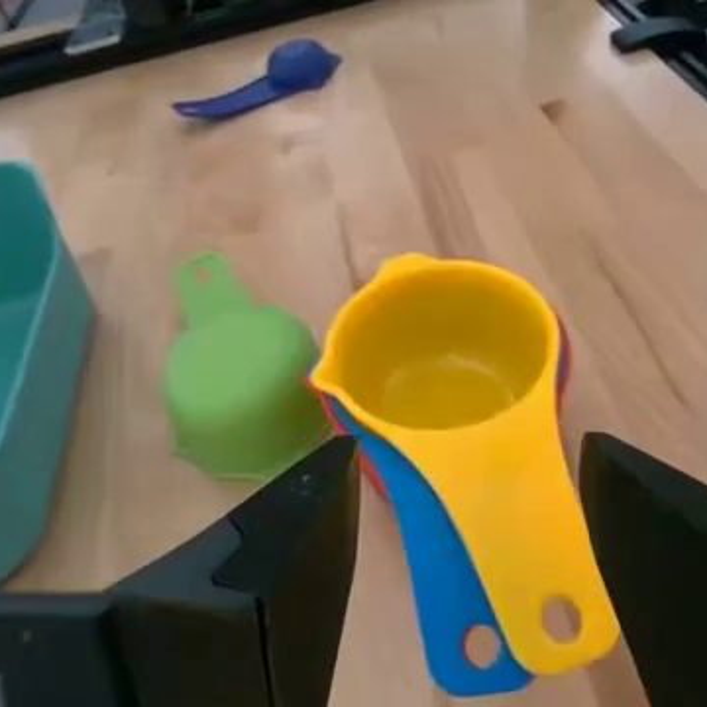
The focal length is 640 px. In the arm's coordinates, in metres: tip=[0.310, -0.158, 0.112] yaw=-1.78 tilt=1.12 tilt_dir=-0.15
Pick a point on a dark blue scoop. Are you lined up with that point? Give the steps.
Dark blue scoop: pixel (299, 67)
Going straight down, the gripper lands at: (482, 628)
Gap right in the image ≈ -0.100 m
Gap up in the image ≈ 0.421 m
Image right, in the arm's axes = (cos(yaw), sin(yaw)) = (cos(-1.78), sin(-1.78)) = (-0.208, -0.978)
Image up, in the arm's axes = (-sin(yaw), cos(yaw)) = (0.978, -0.208)
Move = gap right × image right + gap up × image up = -0.100 × (-0.208, -0.978) + 0.421 × (0.978, -0.208) = (0.433, 0.010) m
Target = tip + move = (0.310, -0.158) + (0.433, 0.010) = (0.743, -0.148) m
Length of the move = √(0.433² + 0.010²) = 0.433 m
Lined up (within 0.02 m)? 0.433 ≥ 0.02, so no
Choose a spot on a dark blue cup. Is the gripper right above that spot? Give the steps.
Dark blue cup: pixel (431, 588)
Going straight down, the gripper lands at: (482, 628)
Gap right in the image ≈ -0.012 m
Gap up in the image ≈ 0.010 m
Image right, in the arm's axes = (cos(yaw), sin(yaw)) = (cos(-1.78), sin(-1.78)) = (-0.208, -0.978)
Image up, in the arm's axes = (-sin(yaw), cos(yaw)) = (0.978, -0.208)
Move = gap right × image right + gap up × image up = -0.012 × (-0.208, -0.978) + 0.010 × (0.978, -0.208) = (0.012, 0.010) m
Target = tip + move = (0.310, -0.158) + (0.012, 0.010) = (0.322, -0.148) m
Length of the move = √(0.012² + 0.010²) = 0.016 m
Lined up (within 0.02 m)? 0.016 < 0.02, so yes
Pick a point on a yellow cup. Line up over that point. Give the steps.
Yellow cup: pixel (448, 383)
Going straight down, the gripper lands at: (482, 628)
Gap right in the image ≈ -0.005 m
Gap up in the image ≈ 0.097 m
Image right, in the arm's axes = (cos(yaw), sin(yaw)) = (cos(-1.78), sin(-1.78)) = (-0.208, -0.978)
Image up, in the arm's axes = (-sin(yaw), cos(yaw)) = (0.978, -0.208)
Move = gap right × image right + gap up × image up = -0.005 × (-0.208, -0.978) + 0.097 × (0.978, -0.208) = (0.096, -0.015) m
Target = tip + move = (0.310, -0.158) + (0.096, -0.015) = (0.406, -0.173) m
Length of the move = √(0.096² + (-0.015)²) = 0.097 m
Lined up before the move (within 0.02 m)? 0.097 ≥ 0.02, so no
